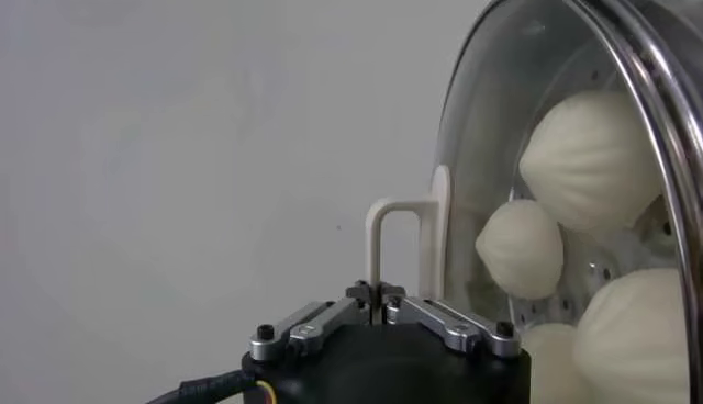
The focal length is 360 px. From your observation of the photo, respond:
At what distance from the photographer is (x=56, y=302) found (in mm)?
629

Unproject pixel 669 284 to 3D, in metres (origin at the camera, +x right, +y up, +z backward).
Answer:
(0.126, -0.032, -0.143)

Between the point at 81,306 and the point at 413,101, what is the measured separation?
66.2 centimetres

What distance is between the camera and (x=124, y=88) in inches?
21.69

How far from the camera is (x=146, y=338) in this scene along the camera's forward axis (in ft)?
2.061

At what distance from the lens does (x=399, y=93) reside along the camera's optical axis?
0.523m

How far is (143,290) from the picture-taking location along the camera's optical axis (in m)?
0.612

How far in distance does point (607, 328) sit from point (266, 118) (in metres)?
0.492

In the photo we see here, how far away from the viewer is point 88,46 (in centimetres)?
54.2

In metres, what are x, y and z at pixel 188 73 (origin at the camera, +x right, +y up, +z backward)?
(-0.250, 0.199, -0.539)

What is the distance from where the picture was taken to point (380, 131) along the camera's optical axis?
0.535 meters

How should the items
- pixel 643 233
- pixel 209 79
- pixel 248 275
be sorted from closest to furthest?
pixel 643 233
pixel 209 79
pixel 248 275

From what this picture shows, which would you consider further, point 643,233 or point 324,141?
point 324,141

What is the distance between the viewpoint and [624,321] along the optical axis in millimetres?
143

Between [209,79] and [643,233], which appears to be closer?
[643,233]

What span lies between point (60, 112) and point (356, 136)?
1.546 feet

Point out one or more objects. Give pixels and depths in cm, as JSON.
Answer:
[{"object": "steamed baozi", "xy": [593, 157], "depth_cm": 17.5}]

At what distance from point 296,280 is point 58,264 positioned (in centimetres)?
41.7
